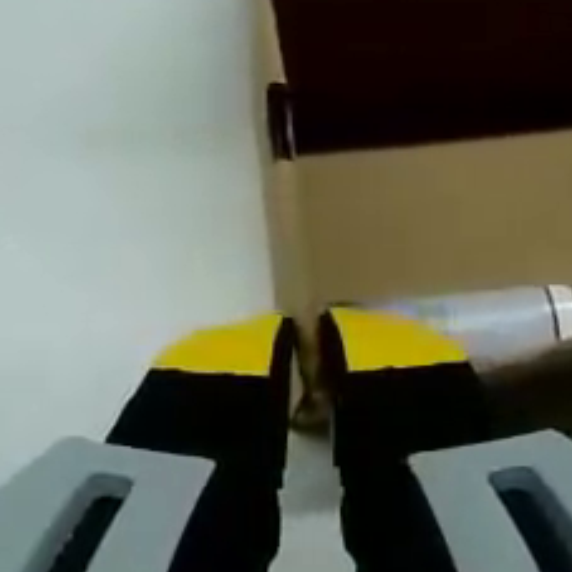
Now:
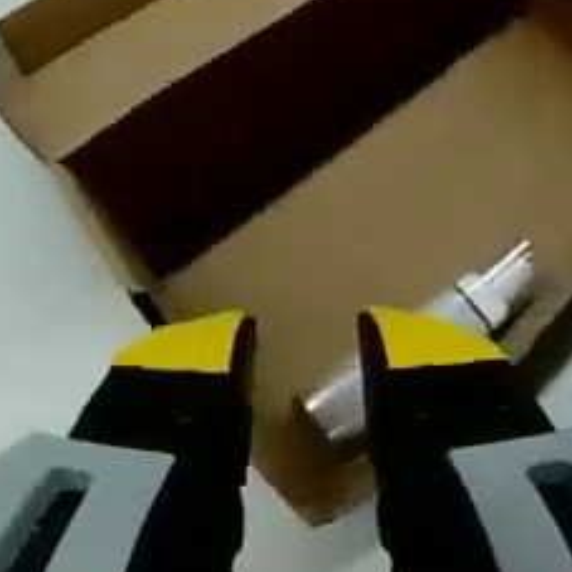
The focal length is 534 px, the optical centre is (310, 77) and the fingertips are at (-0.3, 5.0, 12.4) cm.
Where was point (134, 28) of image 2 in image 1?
out of view
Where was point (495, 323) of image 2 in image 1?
[562, 343]
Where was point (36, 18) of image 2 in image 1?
out of view
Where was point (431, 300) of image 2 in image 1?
[517, 292]
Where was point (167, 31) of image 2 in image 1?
out of view
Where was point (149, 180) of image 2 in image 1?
[330, 55]
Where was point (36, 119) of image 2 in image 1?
out of view
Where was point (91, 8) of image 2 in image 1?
out of view
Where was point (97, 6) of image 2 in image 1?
out of view
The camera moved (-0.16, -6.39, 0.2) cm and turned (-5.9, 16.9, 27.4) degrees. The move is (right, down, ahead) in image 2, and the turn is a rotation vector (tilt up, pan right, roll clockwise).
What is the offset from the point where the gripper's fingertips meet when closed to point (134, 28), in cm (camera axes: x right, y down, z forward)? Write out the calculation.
Same point in image 1: out of view, so can't triangulate
Depth by eye ~ 29.4 cm
Right of the camera ~ -10.1 cm
Down from the camera ~ -2.8 cm
Offset = (right, down, depth) - fingertips = (-10.1, -2.8, 29.4) - (-0.3, 5.0, 12.4) = (-9.8, -7.8, 17.0) cm
Between the fingers? no
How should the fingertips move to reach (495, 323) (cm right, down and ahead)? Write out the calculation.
Same point in image 1: (562, 343)
Lens distortion: too large to triangulate
Depth by eye ~ 19.2 cm
Right of the camera ~ 7.5 cm
Down from the camera ~ 10.1 cm
Offset = (right, down, depth) - fingertips = (7.5, 10.1, 19.2) - (-0.3, 5.0, 12.4) = (7.8, 5.1, 6.8) cm
Between the fingers? no
